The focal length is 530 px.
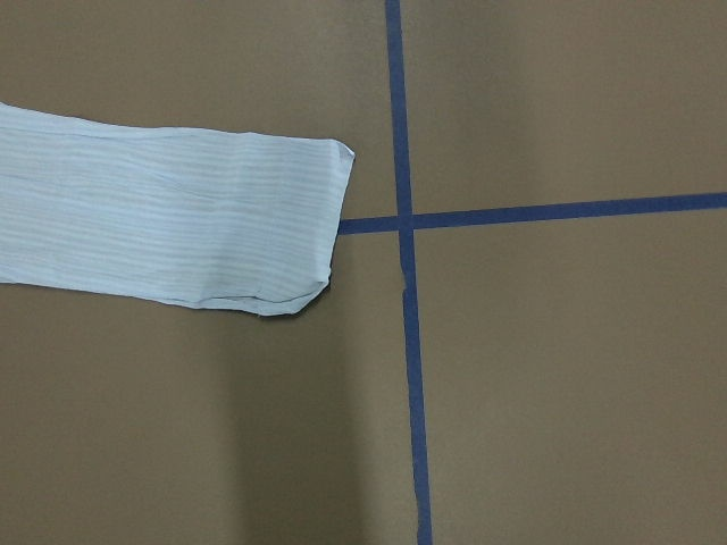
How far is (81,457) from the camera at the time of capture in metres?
0.365

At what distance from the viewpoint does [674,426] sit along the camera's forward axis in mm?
336

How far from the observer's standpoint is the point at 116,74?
14.46 inches

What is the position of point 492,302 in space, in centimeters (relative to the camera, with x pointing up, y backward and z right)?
(-2.1, -34.5, 8.4)

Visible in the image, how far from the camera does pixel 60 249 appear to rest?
36.6 centimetres

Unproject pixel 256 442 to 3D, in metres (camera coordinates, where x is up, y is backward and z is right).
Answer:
(-0.116, -0.356, -0.074)

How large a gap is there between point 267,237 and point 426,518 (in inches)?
8.44

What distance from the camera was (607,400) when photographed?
33.9cm

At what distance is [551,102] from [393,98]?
0.338 feet

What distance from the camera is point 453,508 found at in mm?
345

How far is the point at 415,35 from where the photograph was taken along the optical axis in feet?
1.149

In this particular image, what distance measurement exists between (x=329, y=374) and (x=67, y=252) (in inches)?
7.94

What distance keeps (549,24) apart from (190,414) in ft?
1.164

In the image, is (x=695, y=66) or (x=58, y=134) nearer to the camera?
(x=695, y=66)

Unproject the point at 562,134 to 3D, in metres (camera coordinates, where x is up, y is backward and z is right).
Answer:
(0.089, -0.342, 0.129)

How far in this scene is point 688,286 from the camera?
0.336m

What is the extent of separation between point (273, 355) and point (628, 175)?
0.262 m

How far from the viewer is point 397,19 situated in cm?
35.1

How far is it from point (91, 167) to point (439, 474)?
31.6 centimetres
